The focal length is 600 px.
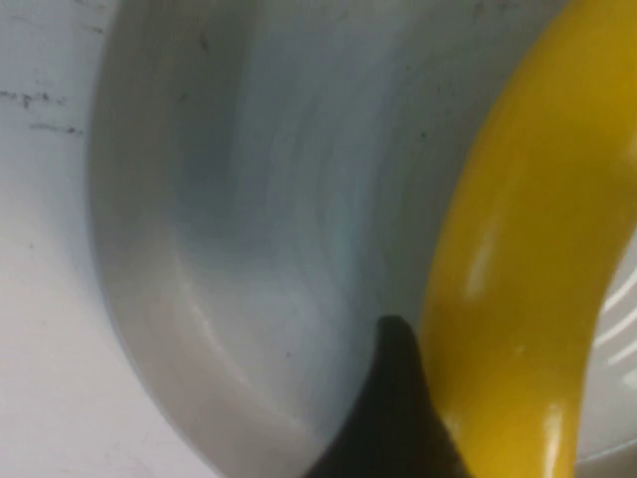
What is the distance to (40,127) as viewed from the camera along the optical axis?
15.2 centimetres

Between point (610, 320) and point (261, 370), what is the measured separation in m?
0.10

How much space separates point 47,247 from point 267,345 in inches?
2.57

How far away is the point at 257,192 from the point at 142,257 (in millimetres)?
36

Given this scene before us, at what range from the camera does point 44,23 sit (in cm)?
14.7

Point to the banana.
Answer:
(517, 260)

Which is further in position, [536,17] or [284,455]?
[284,455]

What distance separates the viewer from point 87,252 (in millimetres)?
162

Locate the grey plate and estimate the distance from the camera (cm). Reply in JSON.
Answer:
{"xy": [250, 249], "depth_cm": 16.1}

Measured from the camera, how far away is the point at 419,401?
0.08 metres

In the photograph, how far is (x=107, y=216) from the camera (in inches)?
6.14

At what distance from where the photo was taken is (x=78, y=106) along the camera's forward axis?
0.15 meters

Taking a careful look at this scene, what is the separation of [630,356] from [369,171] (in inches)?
3.49

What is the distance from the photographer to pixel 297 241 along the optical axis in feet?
0.53

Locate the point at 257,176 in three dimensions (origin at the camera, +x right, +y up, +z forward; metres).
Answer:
(-0.015, 0.019, 0.155)

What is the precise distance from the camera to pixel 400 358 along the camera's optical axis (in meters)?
0.10

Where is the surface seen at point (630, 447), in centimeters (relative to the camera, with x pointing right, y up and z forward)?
(9.2, -5.8, 17.9)

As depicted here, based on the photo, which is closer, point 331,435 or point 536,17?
point 536,17
